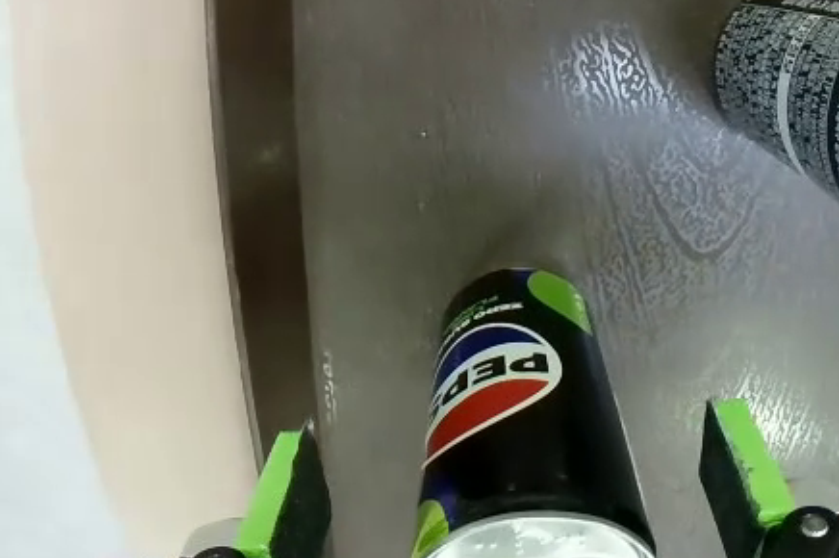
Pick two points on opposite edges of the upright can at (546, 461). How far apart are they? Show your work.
Physical size: about 4.6 cm
Opposite edges: (422, 480), (627, 449)
Size in pixels = sqrt((627 - 422)^2 + (480 - 449)^2) = 207 px
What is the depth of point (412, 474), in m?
0.266
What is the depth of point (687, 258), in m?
0.228
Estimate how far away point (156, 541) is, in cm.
29.4
